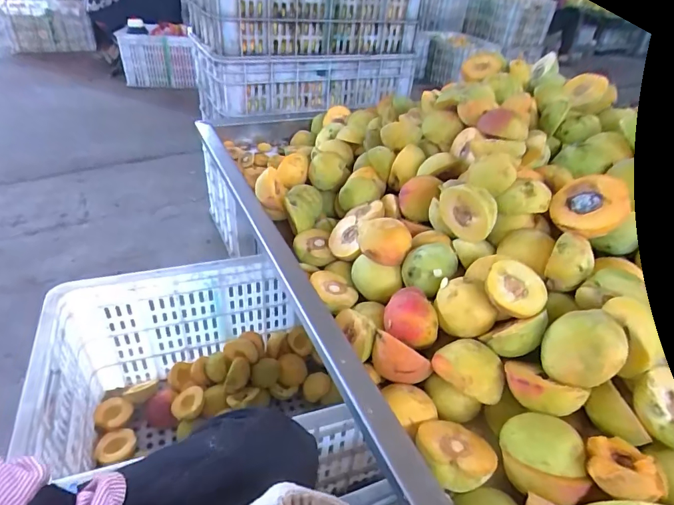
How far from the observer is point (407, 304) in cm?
43.8

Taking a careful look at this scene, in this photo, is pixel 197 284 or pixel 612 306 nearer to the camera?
pixel 612 306

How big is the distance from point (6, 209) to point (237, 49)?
1.025m

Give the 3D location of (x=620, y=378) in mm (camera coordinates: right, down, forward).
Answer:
(242, 108, 375)

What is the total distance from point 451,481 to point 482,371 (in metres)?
0.096

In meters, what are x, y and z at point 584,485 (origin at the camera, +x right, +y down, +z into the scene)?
(0.182, 0.172, 0.323)

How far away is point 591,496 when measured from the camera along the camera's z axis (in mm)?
319

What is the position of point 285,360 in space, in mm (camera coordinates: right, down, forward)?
(-104, 216, 875)

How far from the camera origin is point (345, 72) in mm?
1067

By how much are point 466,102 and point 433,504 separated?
1.684 ft

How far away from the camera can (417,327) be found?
0.429 meters

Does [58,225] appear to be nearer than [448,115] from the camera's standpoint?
No

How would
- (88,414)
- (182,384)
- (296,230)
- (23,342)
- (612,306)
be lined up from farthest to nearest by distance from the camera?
(23,342) → (182,384) → (88,414) → (296,230) → (612,306)

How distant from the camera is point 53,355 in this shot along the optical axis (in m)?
0.638

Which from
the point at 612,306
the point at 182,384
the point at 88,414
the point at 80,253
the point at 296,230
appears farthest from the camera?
the point at 80,253

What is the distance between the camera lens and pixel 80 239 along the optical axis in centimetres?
130.5

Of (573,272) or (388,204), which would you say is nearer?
(573,272)

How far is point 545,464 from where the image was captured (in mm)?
327

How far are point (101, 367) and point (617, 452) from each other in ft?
2.687

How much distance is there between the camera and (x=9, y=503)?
0.225 m

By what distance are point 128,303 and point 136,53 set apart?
2164 millimetres

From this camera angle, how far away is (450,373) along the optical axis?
0.390 metres

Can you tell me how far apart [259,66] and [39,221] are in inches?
35.19
